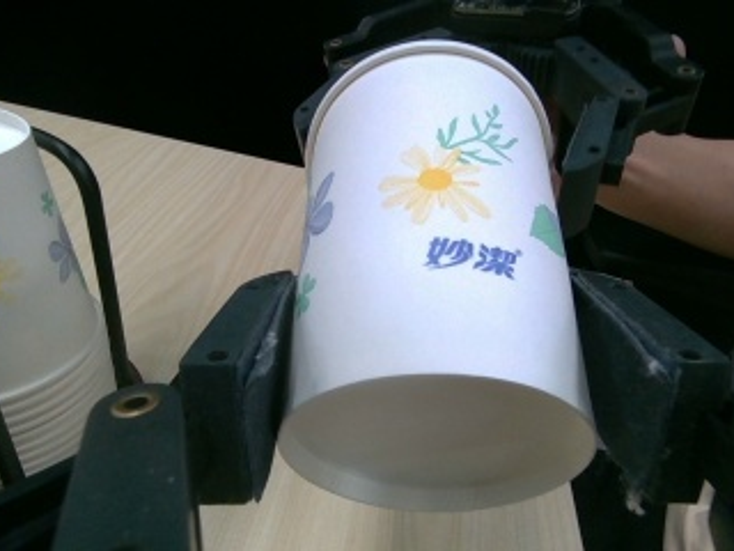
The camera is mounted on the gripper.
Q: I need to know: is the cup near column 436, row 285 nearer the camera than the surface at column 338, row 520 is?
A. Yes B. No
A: A
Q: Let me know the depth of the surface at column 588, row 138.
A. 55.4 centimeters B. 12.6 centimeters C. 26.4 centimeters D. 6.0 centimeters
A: B
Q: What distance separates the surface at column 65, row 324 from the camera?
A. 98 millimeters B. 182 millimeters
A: B
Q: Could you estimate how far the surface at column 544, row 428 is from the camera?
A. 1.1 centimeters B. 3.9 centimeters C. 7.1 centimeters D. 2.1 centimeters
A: C
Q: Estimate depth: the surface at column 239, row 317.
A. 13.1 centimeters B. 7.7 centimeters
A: B
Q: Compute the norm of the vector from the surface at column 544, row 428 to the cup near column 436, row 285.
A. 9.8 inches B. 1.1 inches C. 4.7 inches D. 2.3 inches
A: B
